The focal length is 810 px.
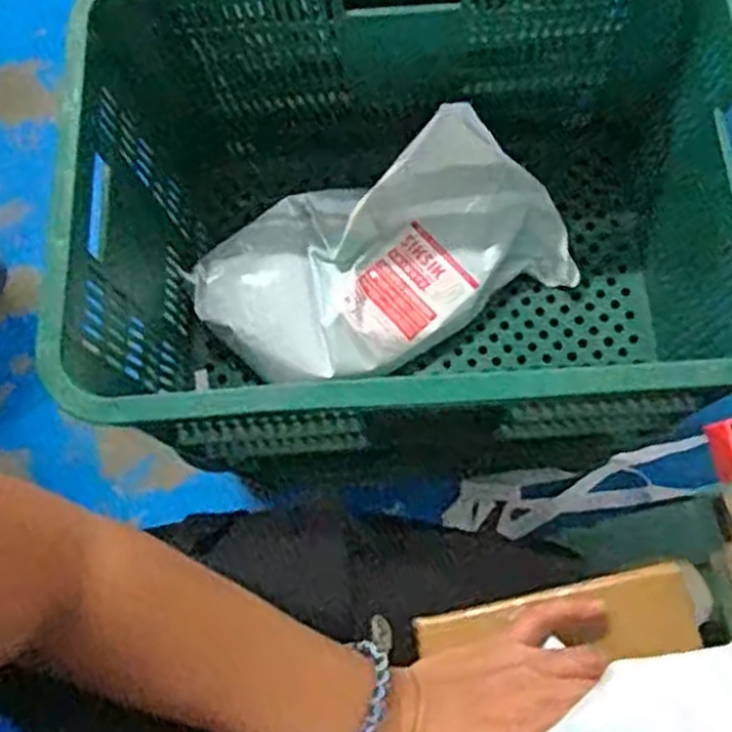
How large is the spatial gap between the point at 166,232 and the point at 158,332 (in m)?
0.101

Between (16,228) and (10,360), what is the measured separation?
0.674ft

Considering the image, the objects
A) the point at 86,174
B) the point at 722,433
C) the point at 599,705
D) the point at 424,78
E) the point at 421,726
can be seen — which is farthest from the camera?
the point at 424,78

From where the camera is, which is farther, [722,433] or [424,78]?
[424,78]

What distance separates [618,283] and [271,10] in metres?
0.441

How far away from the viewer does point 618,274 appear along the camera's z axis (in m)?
0.836

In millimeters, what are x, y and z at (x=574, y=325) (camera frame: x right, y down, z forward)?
(215, -45, 835)

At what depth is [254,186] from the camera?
2.867 ft

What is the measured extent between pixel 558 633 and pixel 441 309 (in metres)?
0.388

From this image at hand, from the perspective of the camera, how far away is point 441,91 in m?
0.775

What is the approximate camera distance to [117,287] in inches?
25.65

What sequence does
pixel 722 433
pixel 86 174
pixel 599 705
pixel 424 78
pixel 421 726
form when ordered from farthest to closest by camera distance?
pixel 424 78
pixel 86 174
pixel 421 726
pixel 722 433
pixel 599 705

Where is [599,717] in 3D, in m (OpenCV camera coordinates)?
(0.095, 0.139, 0.350)

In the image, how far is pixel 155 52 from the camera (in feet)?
2.286

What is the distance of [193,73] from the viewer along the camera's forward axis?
0.733 meters

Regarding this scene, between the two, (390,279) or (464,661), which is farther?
(390,279)

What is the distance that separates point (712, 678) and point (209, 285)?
1.959ft

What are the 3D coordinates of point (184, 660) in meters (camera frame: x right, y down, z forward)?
(-0.083, 0.131, 0.395)

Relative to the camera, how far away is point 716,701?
313 millimetres

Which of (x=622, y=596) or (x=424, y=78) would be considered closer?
(x=622, y=596)

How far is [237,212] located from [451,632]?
54.7 cm

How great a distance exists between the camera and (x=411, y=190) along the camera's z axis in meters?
0.769

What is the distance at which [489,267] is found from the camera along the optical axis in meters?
0.811
